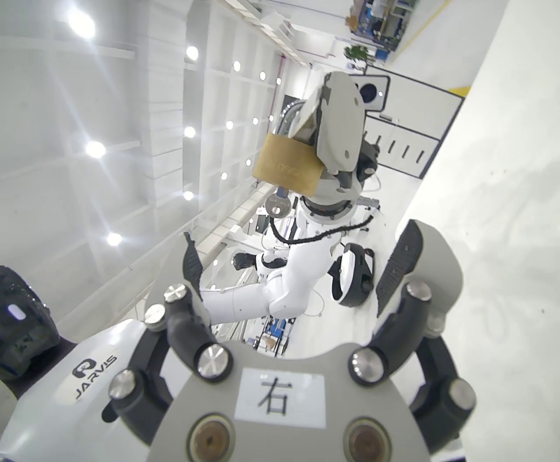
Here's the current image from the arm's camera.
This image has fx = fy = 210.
viewer distance to point (65,318) (feet): 10.8
measured distance point (65,318) to point (471,312) (feet): 17.6
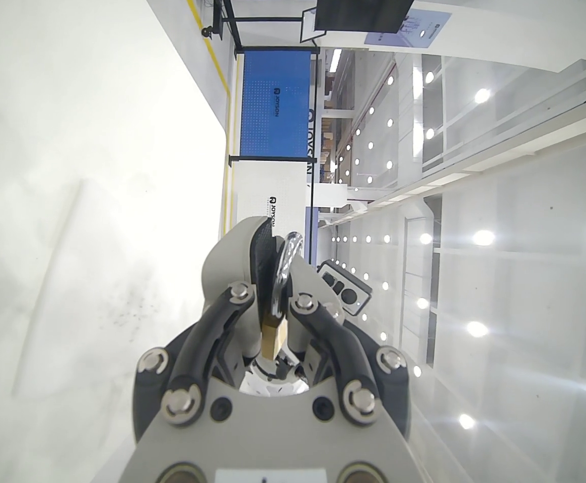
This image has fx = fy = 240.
viewer distance to point (527,247) (feet): 11.2
measured distance point (149,48) to point (134,232) (feet): 0.8
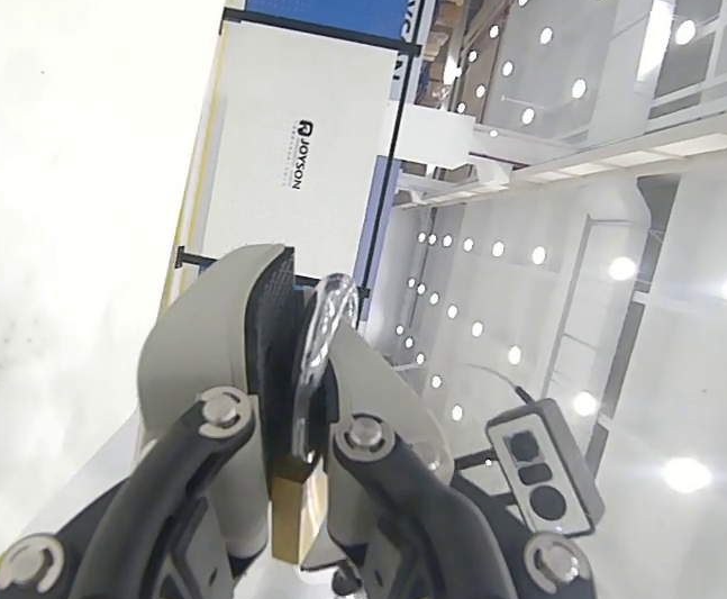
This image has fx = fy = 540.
viewer distance to point (223,116) (feet): 9.4
measured distance point (25,198) to point (190,264) (feet): 9.1
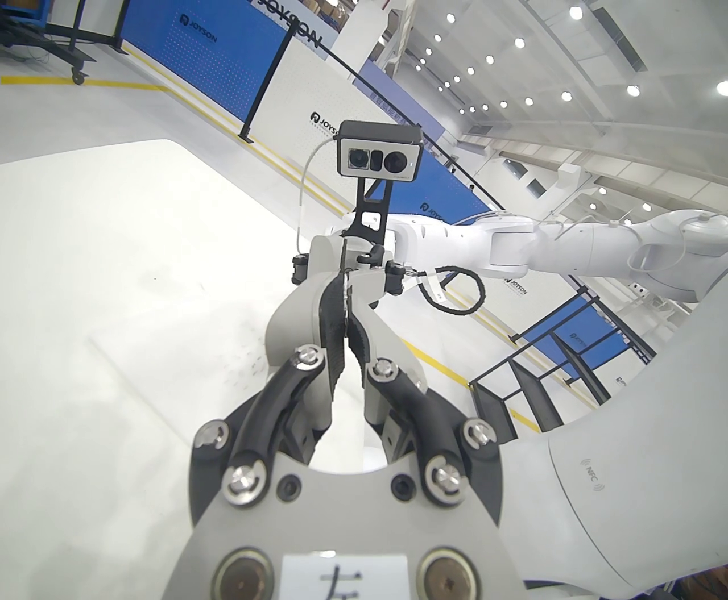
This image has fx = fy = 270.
viewer distance to point (232,229) (feet): 1.7
measured distance point (553,54) to point (232,229) (feet): 18.8
